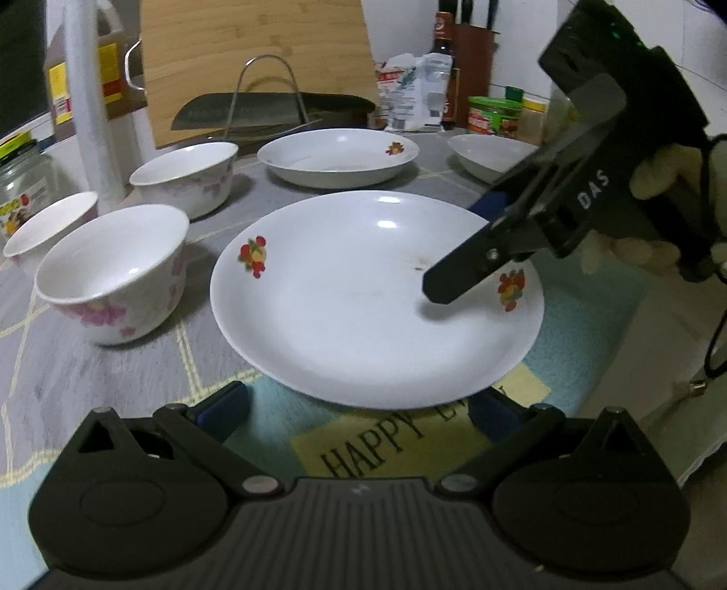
Question: Find the real distance, not the image one, between the surface at (596, 412) and the surface at (576, 332). Report lengths in inches.
Answer: around 2.4 inches

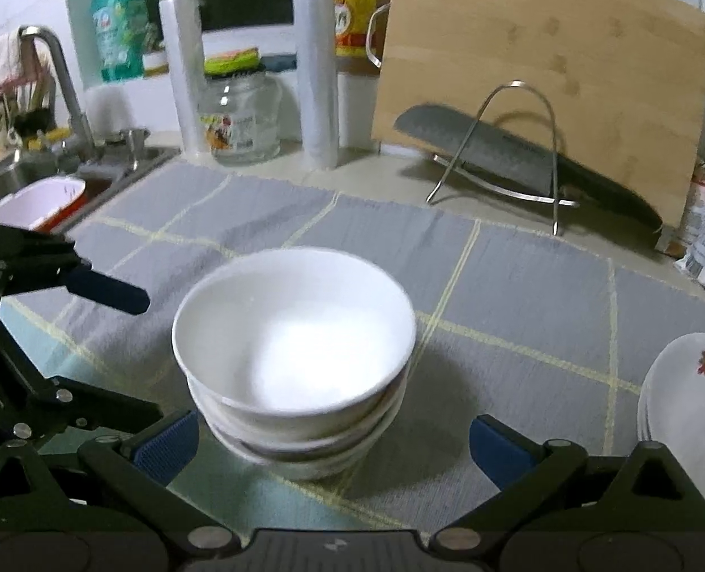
Question: Find the real distance, not the image one, between the surface at (384, 239) and the surface at (210, 393). Report lengths in inches.
Answer: around 10.5 inches

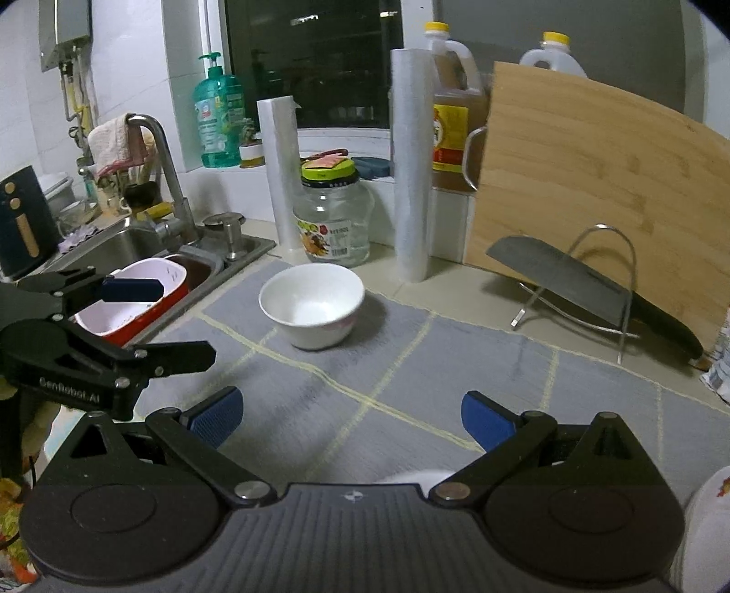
Question: Find the real distance, not the image one, between the surface at (494, 236) and the surface at (178, 292). Report lengths in inches.
Answer: around 17.1 inches

